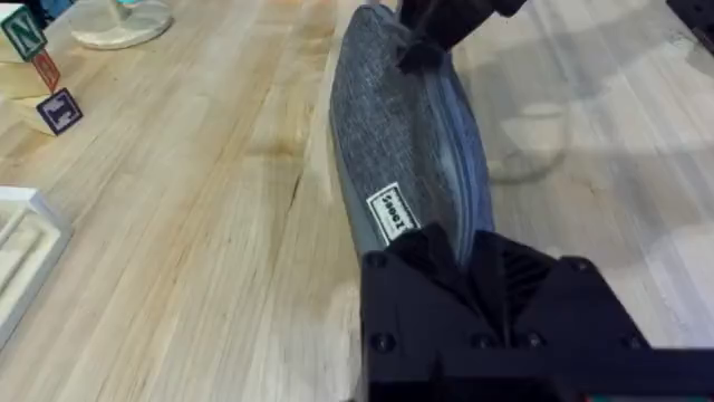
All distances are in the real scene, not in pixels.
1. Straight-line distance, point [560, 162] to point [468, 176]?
The vector from point [560, 162] to point [468, 176] has a length of 5.9 inches.
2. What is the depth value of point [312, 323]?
Seen from the camera, point [312, 323] lies at a depth of 8.9 inches.
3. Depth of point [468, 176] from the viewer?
Looking through the camera, point [468, 176] is about 7.7 inches away.
